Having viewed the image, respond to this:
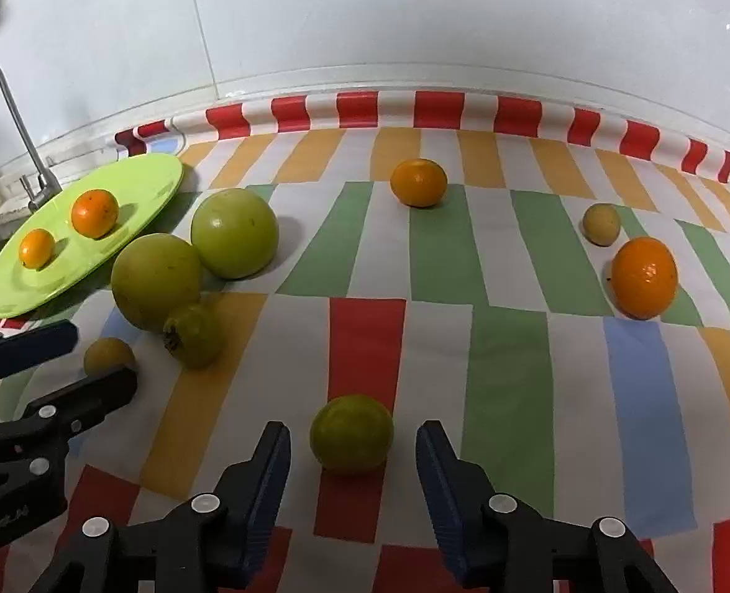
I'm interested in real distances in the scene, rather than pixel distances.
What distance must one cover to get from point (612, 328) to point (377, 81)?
294 mm

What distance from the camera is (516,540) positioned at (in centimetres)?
5.9

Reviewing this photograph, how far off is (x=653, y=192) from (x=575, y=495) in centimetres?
27.9

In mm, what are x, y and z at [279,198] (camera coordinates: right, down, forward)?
(-60, -70, 261)

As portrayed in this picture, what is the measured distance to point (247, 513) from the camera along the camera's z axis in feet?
0.227

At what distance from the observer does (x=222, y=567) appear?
5.6cm

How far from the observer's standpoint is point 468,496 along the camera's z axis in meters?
0.076

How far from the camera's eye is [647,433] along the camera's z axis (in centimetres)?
12.2

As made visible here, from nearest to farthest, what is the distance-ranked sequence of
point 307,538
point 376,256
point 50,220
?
point 307,538 → point 376,256 → point 50,220

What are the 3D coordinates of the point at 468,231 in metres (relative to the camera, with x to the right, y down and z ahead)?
(0.061, -0.039, 0.218)

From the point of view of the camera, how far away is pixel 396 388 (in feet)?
0.493

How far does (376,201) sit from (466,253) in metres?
0.074

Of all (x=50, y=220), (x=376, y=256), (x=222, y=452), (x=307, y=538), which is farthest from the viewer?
(x=50, y=220)

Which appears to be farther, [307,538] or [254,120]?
[254,120]

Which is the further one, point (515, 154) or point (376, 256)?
point (515, 154)

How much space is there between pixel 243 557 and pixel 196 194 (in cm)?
28.6

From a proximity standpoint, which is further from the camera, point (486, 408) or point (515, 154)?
point (515, 154)

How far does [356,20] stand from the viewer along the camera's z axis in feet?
0.930

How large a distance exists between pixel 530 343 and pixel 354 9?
316 mm

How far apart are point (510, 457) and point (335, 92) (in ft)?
1.064

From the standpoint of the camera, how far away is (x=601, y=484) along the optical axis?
0.111 metres

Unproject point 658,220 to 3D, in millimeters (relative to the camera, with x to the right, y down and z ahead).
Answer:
(224, -63, 225)

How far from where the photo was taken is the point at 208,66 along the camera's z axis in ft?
1.065
